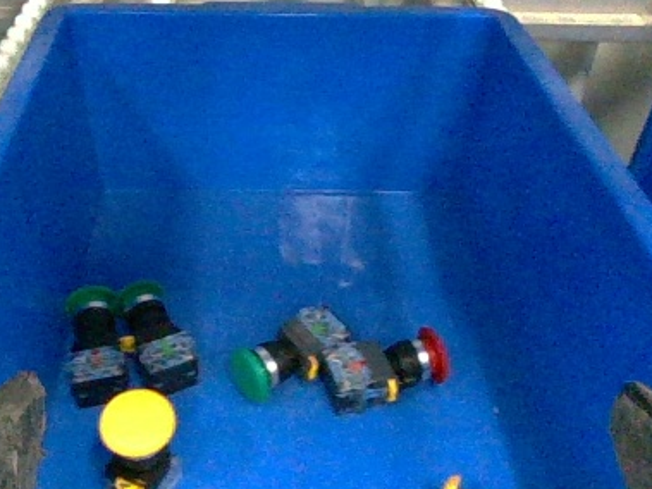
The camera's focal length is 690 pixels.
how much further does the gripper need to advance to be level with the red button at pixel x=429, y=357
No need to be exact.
About 28 centimetres along the axis.
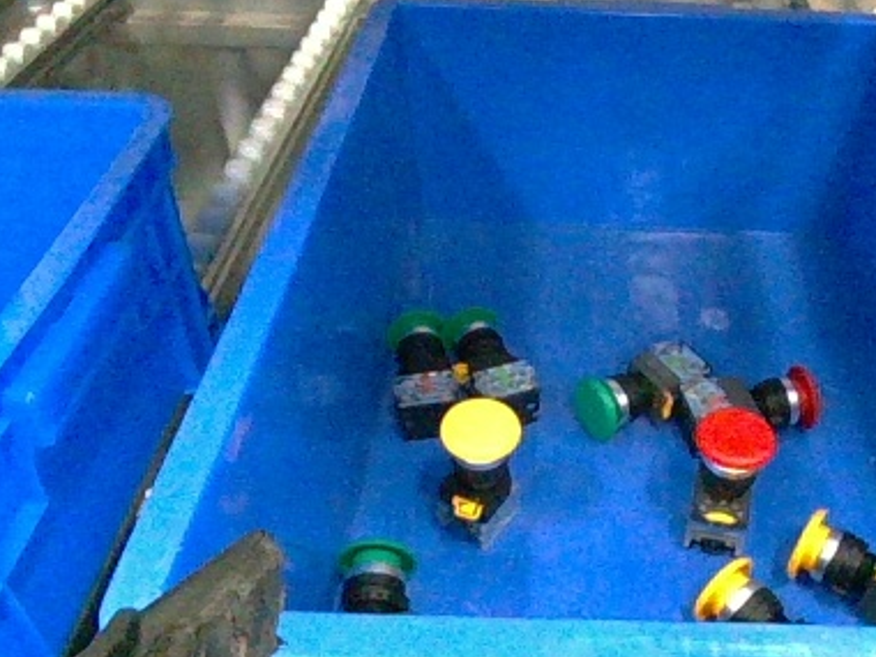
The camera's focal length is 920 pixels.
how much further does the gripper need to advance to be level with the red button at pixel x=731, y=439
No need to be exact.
About 29 centimetres along the axis.
